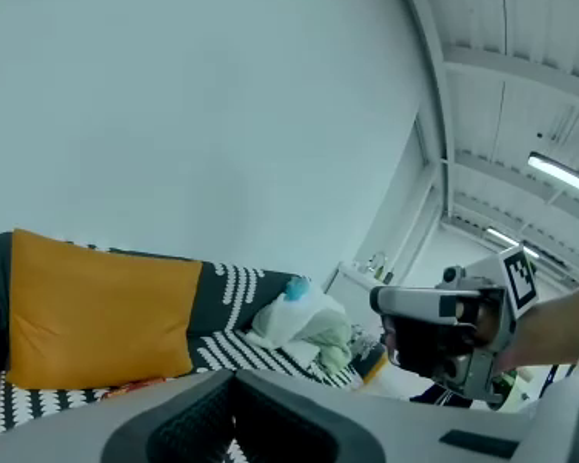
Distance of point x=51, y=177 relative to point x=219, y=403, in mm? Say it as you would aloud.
Six hundred ninety-two millimetres
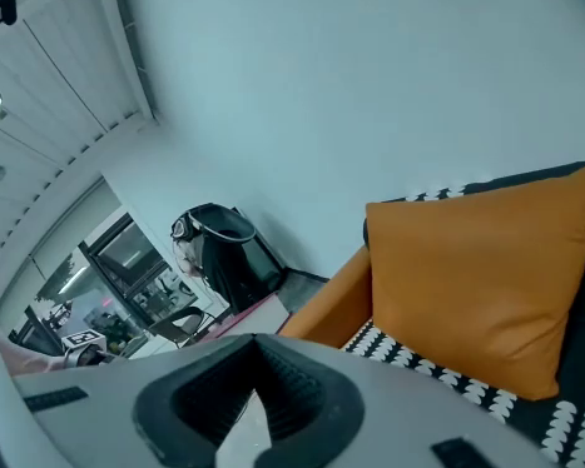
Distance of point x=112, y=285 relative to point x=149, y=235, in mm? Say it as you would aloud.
Eight hundred ninety-eight millimetres
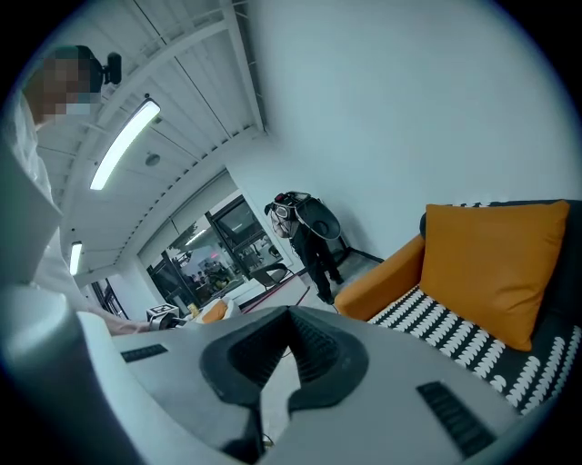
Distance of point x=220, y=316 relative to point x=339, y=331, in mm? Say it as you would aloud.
Two thousand three hundred ninety-four millimetres
